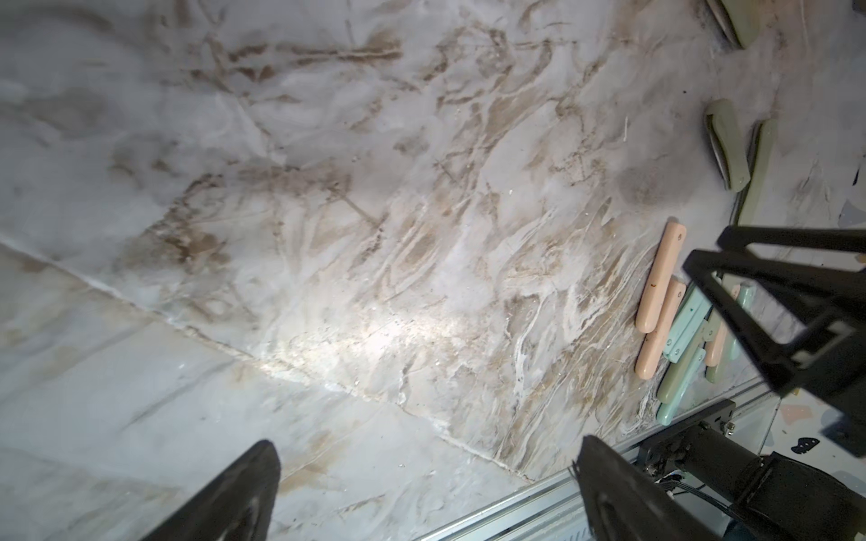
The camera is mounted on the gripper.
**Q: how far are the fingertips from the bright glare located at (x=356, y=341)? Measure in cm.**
That's about 10.2 cm.

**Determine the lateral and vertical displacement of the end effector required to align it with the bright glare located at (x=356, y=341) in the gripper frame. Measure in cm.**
Go 4.3 cm to the left and 2.7 cm down.

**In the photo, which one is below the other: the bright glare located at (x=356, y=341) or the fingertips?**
The fingertips appear below the bright glare located at (x=356, y=341) in the photo.

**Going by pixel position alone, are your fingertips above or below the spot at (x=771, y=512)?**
In the shot, the fingertips are above the spot at (x=771, y=512).

